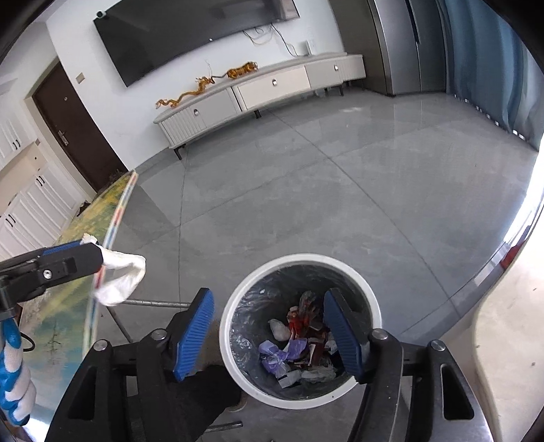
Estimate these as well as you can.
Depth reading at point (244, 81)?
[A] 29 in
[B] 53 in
[B]

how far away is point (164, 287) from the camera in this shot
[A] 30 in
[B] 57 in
[A]

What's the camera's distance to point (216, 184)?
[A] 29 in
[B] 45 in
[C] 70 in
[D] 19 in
[B]

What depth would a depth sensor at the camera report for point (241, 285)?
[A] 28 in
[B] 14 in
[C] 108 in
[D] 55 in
[B]

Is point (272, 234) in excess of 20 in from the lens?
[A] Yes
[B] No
[A]

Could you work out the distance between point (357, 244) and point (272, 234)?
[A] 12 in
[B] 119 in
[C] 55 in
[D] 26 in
[A]

